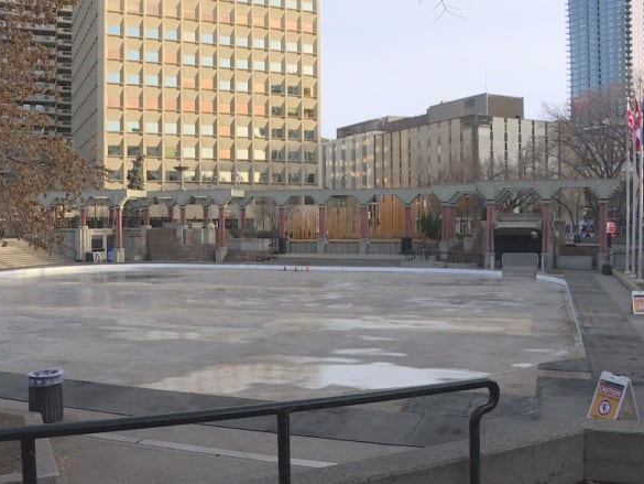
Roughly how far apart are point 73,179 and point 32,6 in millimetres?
2535

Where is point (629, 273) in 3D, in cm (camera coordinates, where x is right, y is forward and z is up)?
(1605, 3498, -167)

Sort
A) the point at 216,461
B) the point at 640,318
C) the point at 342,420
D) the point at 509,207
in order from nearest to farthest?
the point at 216,461 < the point at 342,420 < the point at 640,318 < the point at 509,207

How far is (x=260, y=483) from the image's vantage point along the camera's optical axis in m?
4.57

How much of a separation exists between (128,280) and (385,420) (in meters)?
31.3

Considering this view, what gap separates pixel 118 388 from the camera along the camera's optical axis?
11.2m

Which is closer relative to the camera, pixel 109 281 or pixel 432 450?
pixel 432 450

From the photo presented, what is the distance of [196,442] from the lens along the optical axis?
8263 mm

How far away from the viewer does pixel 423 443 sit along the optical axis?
27.0 feet

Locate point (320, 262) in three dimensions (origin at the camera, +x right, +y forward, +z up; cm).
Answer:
(-10, 5015, -159)

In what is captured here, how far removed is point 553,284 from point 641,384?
2371 centimetres

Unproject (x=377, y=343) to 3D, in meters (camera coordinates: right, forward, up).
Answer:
(1.35, 16.28, -2.50)

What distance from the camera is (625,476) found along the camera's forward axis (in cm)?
554

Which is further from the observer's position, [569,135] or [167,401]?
[569,135]

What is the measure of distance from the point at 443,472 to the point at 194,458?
3.68 meters

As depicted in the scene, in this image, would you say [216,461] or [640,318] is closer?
[216,461]

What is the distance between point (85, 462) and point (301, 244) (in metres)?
50.1

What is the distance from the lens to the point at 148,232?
58806mm

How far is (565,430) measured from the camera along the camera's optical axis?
221 inches

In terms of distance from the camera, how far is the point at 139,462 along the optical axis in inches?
292

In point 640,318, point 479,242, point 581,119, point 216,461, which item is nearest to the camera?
point 216,461

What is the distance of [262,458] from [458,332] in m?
11.3

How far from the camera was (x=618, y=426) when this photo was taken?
5732 mm
